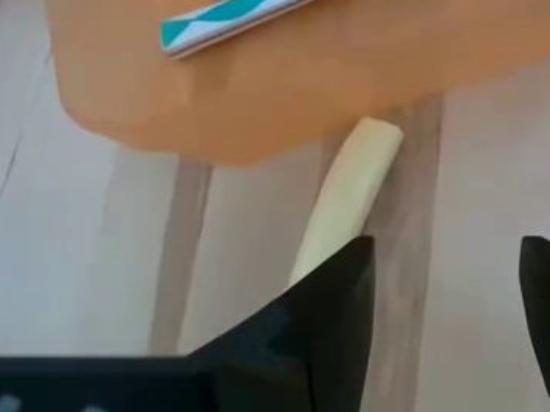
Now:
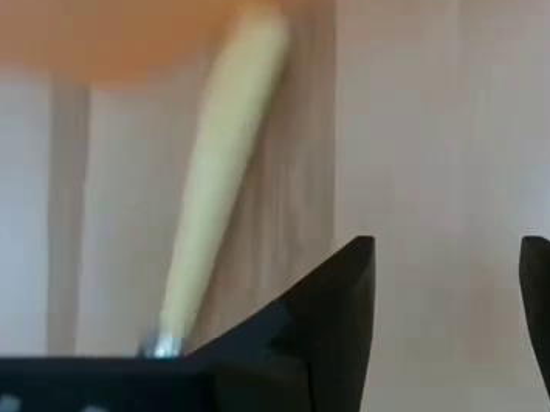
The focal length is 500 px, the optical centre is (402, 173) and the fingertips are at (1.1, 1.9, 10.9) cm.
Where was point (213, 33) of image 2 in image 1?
[332, 130]
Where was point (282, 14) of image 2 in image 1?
[396, 120]
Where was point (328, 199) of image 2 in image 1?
[420, 290]
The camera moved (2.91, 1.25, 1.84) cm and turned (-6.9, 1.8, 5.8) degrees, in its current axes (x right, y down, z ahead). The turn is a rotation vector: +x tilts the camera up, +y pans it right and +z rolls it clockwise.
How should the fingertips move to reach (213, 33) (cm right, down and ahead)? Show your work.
Match in image 1: (332, 130)
Lens distortion: small
Without the rotation = (332, 130) rotated by (6.9, -1.8, -5.8) degrees = (307, 76)
Parallax in x = 307 - 213 = 94 px
Pixels from centre = 307 - 402 = -95 px
Depth = (focal length * move right - pixels from centre * move ahead) / parallax = (500 * 2.91 - (-95) * 1.84) / 94 = (1455 - (-174.8)) / 94 = 1629.8 / 94 = 17.3 cm
Right of the camera = (x - centre x) * depth / focal length = (213 - 402) * 17.3 / 500 = -6.5 cm
Down from the camera = (y - centre y) * depth / focal length = (33 - 173) * 17.3 / 500 = -4.8 cm
Offset = (right, down, depth) - fingertips = (-6.5, -4.8, 17.3) - (1.1, 1.9, 10.9) = (-7.6, -6.7, 6.4) cm
Is that point where the fingertips would close? no
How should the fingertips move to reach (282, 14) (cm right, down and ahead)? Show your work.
Match in image 1: (396, 120)
Lens distortion: small
Without the rotation = (396, 120) rotated by (6.9, -1.8, -5.8) degrees = (371, 60)
Parallax in x = 371 - 282 = 89 px
Pixels from centre = 371 - 402 = -31 px
Depth = (focal length * move right - pixels from centre * move ahead) / parallax = (500 * 2.91 - (-31) * 1.84) / 89 = (1455 - (-57.04)) / 89 = 1512.04 / 89 = 17.0 cm
Right of the camera = (x - centre x) * depth / focal length = (282 - 402) * 17.0 / 500 = -4.1 cm
Down from the camera = (y - centre y) * depth / focal length = (14 - 173) * 17.0 / 500 = -5.4 cm
Offset = (right, down, depth) - fingertips = (-4.1, -5.4, 17.0) - (1.1, 1.9, 10.9) = (-5.2, -7.3, 6.1) cm
Is that point where the fingertips would close? no
